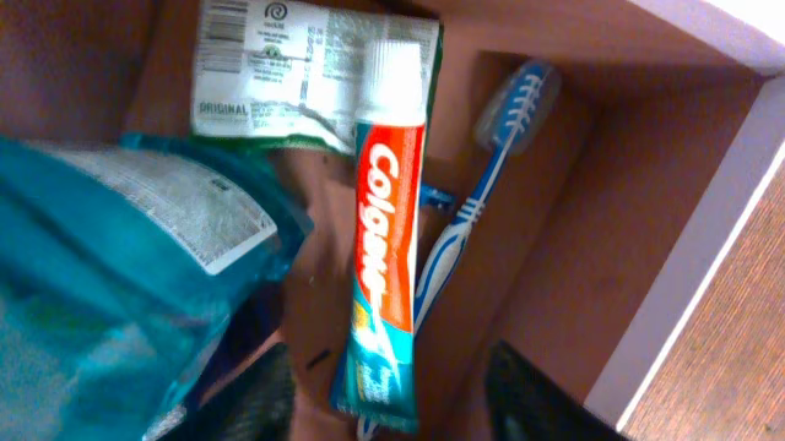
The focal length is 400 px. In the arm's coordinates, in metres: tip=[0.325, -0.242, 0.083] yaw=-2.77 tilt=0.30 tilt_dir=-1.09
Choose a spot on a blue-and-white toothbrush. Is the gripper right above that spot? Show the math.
Blue-and-white toothbrush: at (516, 112)
Going straight down, the gripper lands at: (395, 294)
Error right in the image ≈ 0.044 m
Error up in the image ≈ 0.067 m
Image right, in the arm's axes = (cos(yaw), sin(yaw)) = (cos(-2.77), sin(-2.77)) = (-0.932, -0.363)
Image up, in the arm's axes = (-sin(yaw), cos(yaw)) = (0.363, -0.932)
Move = error right · image right + error up · image up = 0.044 · (-0.932, -0.363) + 0.067 · (0.363, -0.932) = (-0.017, -0.078) m
Goal = tip + move = (0.325, -0.242) + (-0.017, -0.078) = (0.308, -0.320) m
Distance to move = √((-0.017)² + (-0.078)²) = 0.080 m
Lined up (within 0.02 m)? 0.080 ≥ 0.02, so no
